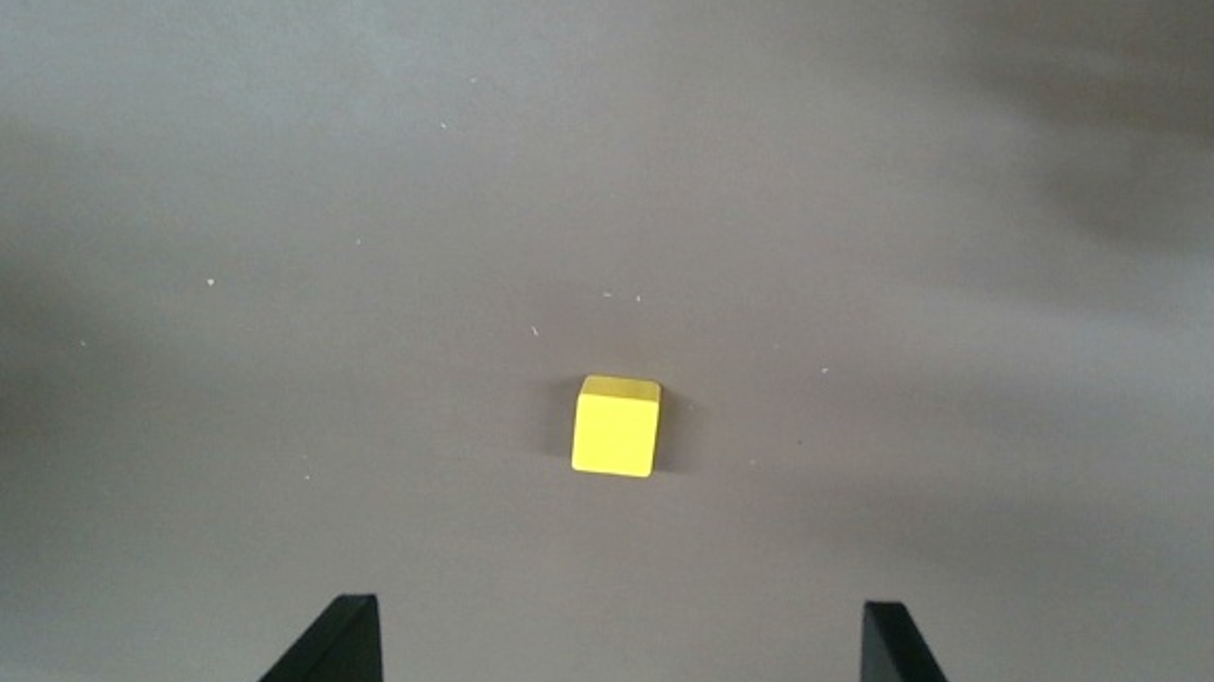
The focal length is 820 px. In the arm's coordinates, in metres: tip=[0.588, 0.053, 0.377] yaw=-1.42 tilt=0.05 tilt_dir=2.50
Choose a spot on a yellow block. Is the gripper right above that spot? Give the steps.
Yellow block: at (619, 409)
Where the gripper would land: (683, 325)
Error right in the picture ~ -0.037 m
Error up in the picture ~ -0.044 m
Picture right, in the arm's axes = (cos(yaw), sin(yaw)) = (cos(-1.42), sin(-1.42)) = (0.150, -0.989)
Picture up, in the arm's axes = (-sin(yaw), cos(yaw)) = (0.989, 0.150)
Move = error right * picture right + error up * picture up = -0.037 * (0.150, -0.989) + (-0.044) * (0.989, 0.150) = (-0.049, 0.030) m
Target = tip + move = (0.588, 0.053) + (-0.049, 0.030) = (0.539, 0.083) m
Length of the move = sqrt((-0.049)**2 + 0.030**2) = 0.057 m
Lined up (within 0.02 m)? 0.057 >= 0.02, so no
